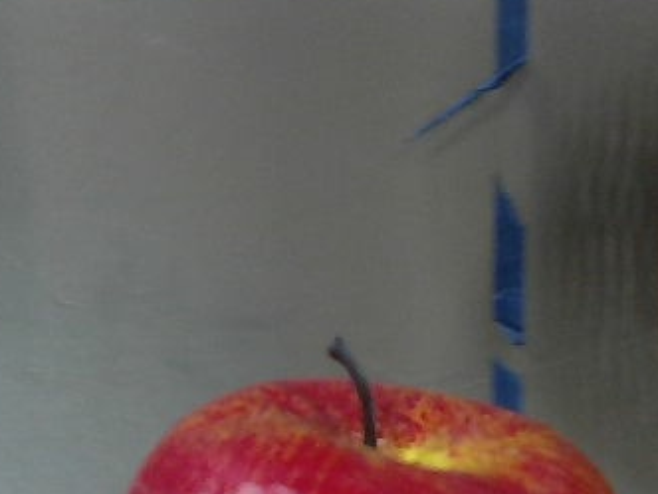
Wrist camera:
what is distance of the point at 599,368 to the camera About 11.6 in.
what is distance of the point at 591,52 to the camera About 11.5 in.
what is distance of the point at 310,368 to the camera About 11.6 in.
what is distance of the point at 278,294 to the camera About 11.6 in.
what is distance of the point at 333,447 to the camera About 5.0 in.
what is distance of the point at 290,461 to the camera About 4.8 in.
